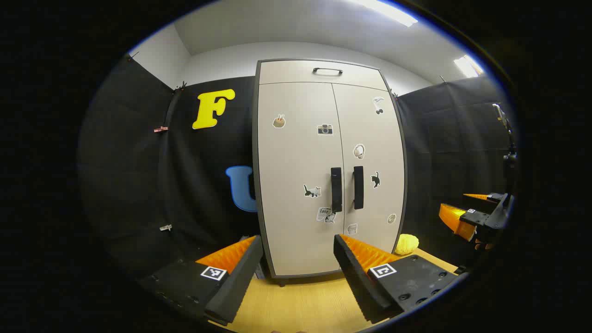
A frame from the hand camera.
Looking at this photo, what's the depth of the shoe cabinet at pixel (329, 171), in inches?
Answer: 17.3 inches
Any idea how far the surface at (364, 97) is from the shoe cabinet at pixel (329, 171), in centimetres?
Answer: 34.9 centimetres
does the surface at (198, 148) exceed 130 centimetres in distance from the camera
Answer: nope
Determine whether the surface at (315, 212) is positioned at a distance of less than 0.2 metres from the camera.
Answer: nope
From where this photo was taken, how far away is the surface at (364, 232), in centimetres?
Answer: 43.2 centimetres
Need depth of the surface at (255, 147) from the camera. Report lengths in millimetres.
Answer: 433 millimetres
